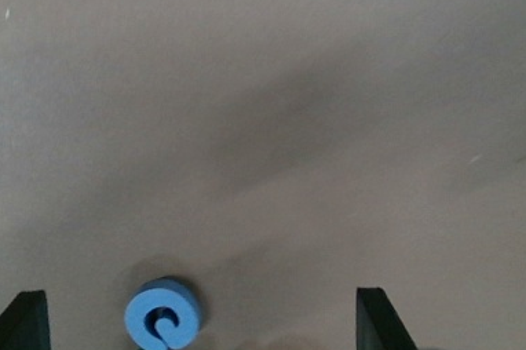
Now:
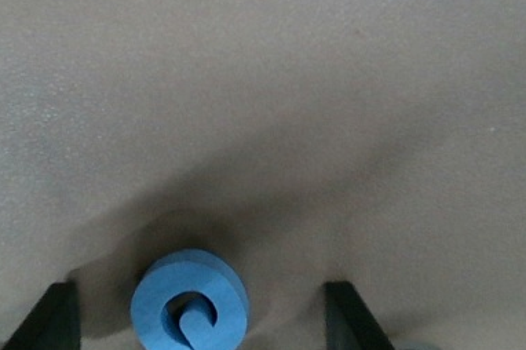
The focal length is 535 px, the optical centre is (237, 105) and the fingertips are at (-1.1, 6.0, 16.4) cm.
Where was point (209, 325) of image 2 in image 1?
[174, 327]
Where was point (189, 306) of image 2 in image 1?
[162, 315]
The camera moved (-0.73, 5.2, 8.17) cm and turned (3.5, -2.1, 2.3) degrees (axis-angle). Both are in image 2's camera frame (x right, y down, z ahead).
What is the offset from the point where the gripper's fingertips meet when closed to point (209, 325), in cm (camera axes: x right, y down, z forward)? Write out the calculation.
Match in image 1: (174, 327)
Lens distortion: small
With the camera's turn undone = (174, 327) rotated by (-3.5, 2.1, -2.3) degrees = (202, 368)
Disparity in y = 368 - 325 = 43 px
Pixels from centre = 368 - 105 = 263 px
Depth = (focal length * move down - pixels from centre * move ahead) / disparity = (535 * 5.2 - 263 * 8.17) / 43 = (2782 - 2148.71) / 43 = 633.29 / 43 = 14.7 cm
Right of the camera = (x - centre x) * depth / focal length = (209 - 237) * 14.7 / 535 = -0.8 cm
Down from the camera = (y - centre y) * depth / focal length = (325 - 105) * 14.7 / 535 = 6.0 cm
Offset = (right, down, depth) - fingertips = (-0.8, 6.0, 14.7) - (-1.1, 6.0, 16.4) = (0.3, 0.0, -1.7) cm
Would closing now pinch that exact spot? yes
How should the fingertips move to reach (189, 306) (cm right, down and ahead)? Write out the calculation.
Match in image 1: (162, 315)
Lens distortion: small
With the camera's turn undone = (162, 315) rotated by (-3.5, 2.1, -2.3) degrees = (190, 355)
Disparity in y = 355 - 306 = 49 px
Pixels from centre = 355 - 105 = 250 px
Depth = (focal length * move down - pixels from centre * move ahead) / disparity = (535 * 5.2 - 250 * 8.17) / 49 = (2782 - 2042.5) / 49 = 739.5 / 49 = 15.1 cm
Right of the camera = (x - centre x) * depth / focal length = (189 - 237) * 15.1 / 535 = -1.4 cm
Down from the camera = (y - centre y) * depth / focal length = (306 - 105) * 15.1 / 535 = 5.7 cm
Offset = (right, down, depth) - fingertips = (-1.4, 5.7, 15.1) - (-1.1, 6.0, 16.4) = (-0.3, -0.3, -1.3) cm
Would closing now pinch that exact spot? yes
